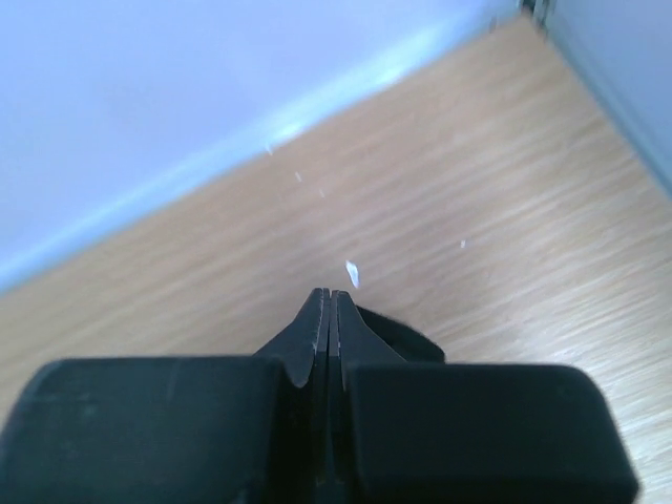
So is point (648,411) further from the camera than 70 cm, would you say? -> no
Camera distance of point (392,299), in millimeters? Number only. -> 423
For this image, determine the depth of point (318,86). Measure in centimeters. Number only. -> 49.0
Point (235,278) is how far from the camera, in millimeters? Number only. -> 474
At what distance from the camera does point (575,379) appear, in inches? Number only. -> 1.4
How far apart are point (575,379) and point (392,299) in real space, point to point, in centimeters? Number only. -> 39.2
